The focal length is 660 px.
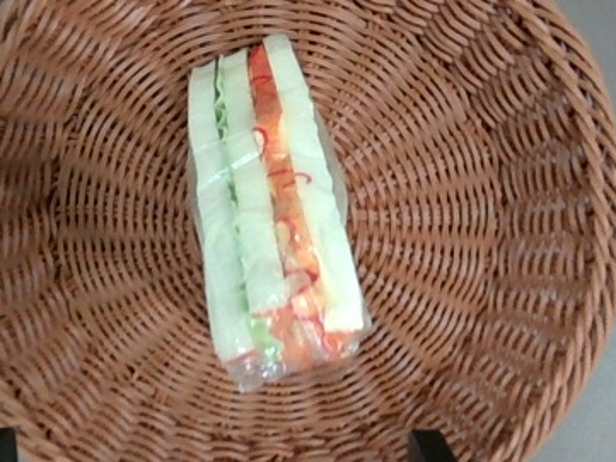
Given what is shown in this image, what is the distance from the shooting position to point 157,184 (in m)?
0.31

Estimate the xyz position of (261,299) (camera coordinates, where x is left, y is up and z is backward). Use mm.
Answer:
(15, -21, -206)

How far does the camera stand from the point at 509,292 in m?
0.32

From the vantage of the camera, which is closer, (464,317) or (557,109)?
(557,109)

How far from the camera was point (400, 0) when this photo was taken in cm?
29.9

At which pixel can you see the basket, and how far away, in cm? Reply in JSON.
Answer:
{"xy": [58, 203], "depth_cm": 31.4}

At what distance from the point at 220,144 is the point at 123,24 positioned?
0.289ft

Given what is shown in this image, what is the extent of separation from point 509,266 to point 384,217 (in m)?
0.06

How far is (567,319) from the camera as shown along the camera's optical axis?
29.0cm

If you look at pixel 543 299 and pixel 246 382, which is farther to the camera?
pixel 543 299

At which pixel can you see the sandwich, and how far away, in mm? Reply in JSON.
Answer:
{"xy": [270, 210], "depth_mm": 229}

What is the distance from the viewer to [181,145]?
0.31 m

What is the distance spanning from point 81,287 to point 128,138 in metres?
0.07

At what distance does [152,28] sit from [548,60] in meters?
0.17

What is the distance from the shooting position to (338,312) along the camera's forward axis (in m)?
0.21

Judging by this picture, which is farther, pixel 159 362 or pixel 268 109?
pixel 159 362

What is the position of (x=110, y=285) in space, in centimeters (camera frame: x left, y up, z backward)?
(9.6, -2.6, -31.5)

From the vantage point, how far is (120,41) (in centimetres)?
30.1

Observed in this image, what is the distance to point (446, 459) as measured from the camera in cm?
13.2
